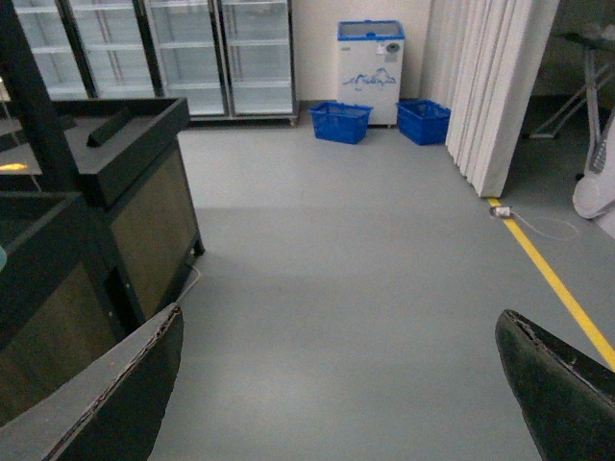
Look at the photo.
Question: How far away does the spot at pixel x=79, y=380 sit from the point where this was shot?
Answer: Approximately 7.1 centimeters.

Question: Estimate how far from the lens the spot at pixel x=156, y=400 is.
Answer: Approximately 8.5 centimeters.

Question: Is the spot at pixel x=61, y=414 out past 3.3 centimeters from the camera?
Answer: Yes.

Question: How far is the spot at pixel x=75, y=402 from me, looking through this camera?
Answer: Approximately 6.5 centimeters.

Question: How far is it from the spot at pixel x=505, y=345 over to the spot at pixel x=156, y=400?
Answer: Approximately 8.5 centimeters.

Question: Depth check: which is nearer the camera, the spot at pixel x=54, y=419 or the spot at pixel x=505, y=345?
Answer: The spot at pixel x=54, y=419.

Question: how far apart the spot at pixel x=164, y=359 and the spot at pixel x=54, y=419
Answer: Approximately 2.6 centimeters.

